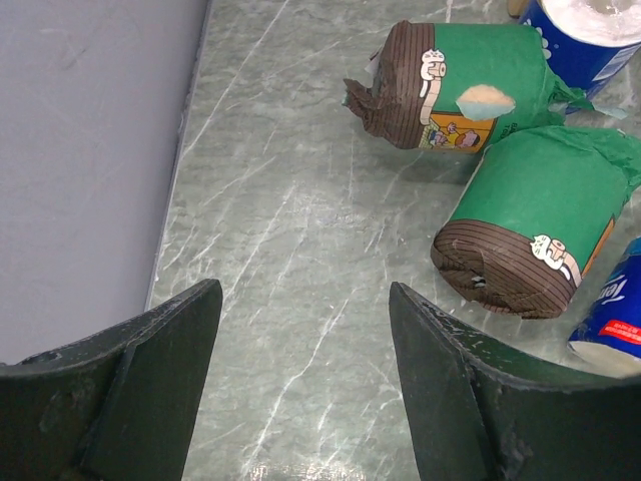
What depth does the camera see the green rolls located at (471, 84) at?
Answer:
31.8 centimetres
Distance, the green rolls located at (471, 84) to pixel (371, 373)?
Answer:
26.9 centimetres
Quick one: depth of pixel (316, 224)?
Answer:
40.6 centimetres
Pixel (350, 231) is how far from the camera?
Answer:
40.1 centimetres
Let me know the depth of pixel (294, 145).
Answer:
42.6 centimetres
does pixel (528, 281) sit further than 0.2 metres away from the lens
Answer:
yes
